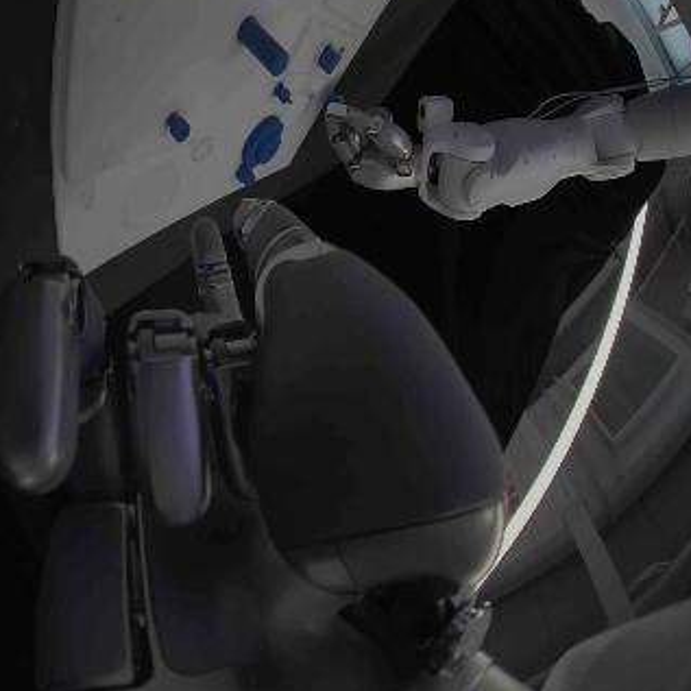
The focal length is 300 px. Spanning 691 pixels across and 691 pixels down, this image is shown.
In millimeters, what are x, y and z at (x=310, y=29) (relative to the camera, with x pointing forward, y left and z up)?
(202, 21, 230)

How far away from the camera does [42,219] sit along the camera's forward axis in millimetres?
116

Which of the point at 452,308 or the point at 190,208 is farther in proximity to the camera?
the point at 452,308

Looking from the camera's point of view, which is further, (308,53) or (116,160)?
(308,53)

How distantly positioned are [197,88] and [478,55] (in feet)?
4.201

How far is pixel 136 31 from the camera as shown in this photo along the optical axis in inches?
3.11

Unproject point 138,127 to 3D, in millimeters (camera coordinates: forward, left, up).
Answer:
(124, 121, 102)

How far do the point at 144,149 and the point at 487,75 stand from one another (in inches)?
51.92

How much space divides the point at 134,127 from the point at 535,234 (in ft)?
4.297

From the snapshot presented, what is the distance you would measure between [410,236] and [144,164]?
0.860m

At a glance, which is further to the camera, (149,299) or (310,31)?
(149,299)

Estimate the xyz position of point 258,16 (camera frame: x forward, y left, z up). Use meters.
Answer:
(0.135, 0.050, 0.172)

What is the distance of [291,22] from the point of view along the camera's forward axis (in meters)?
0.180

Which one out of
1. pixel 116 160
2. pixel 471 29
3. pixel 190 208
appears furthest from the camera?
pixel 471 29

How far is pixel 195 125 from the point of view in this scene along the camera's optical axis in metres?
0.167

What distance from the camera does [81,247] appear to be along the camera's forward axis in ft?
0.533

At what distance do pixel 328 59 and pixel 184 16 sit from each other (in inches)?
8.02

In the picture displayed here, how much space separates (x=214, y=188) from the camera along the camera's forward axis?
29.6cm

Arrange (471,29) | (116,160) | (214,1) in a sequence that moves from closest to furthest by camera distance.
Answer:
(214,1) → (116,160) → (471,29)

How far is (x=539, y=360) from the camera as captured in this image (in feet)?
3.955

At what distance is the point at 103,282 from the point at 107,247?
0.202ft

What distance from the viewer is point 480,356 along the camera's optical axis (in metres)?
1.055

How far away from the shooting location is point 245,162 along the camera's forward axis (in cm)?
29.4
